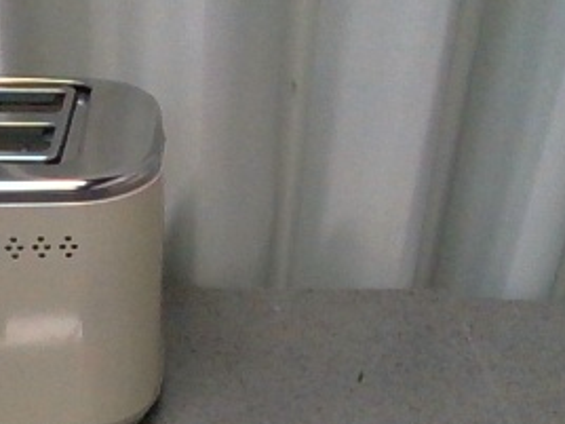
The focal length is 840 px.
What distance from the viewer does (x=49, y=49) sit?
0.599 metres

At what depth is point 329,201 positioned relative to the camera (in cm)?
67.1

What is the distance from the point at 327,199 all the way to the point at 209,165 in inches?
4.16

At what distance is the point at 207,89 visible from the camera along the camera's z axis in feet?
1.934

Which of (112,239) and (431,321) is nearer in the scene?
(112,239)

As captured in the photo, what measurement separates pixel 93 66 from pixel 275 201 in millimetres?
177

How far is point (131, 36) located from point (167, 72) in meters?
0.040

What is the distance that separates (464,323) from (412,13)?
22.7cm

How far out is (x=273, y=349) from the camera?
58.8cm

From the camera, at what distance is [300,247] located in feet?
2.290

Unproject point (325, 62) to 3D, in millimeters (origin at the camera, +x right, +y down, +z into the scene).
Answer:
(29, -108, 631)

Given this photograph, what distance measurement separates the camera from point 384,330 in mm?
624

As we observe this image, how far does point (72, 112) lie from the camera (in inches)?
18.24

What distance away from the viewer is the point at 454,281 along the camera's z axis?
72.3 cm

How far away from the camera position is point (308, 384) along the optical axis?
0.557 metres

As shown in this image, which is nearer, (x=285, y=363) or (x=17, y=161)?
(x=17, y=161)

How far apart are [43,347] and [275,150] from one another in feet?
0.933

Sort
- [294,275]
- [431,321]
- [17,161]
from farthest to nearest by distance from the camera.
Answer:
[294,275] > [431,321] > [17,161]

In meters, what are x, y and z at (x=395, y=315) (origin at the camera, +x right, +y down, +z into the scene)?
(0.081, 0.077, 0.643)

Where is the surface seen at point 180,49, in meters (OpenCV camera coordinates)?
(-0.072, -0.113, 0.587)

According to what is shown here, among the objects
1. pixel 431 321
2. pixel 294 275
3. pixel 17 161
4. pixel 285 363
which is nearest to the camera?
pixel 17 161

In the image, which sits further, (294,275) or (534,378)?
(294,275)

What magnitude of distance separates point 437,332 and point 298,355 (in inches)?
4.28
